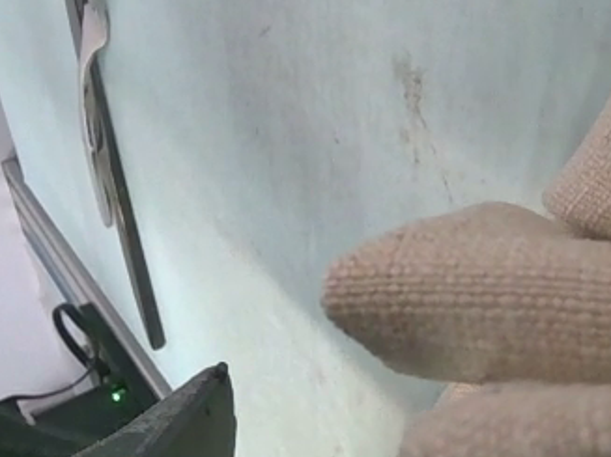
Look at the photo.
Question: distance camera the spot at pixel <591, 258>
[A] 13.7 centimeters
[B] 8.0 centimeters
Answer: B

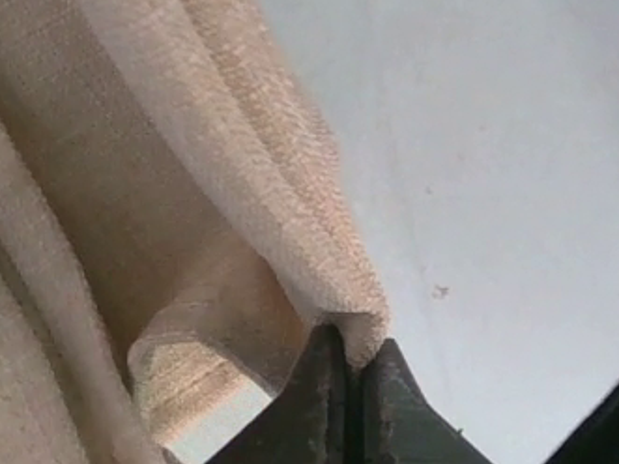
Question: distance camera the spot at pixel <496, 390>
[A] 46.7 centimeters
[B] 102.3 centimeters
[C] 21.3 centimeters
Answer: C

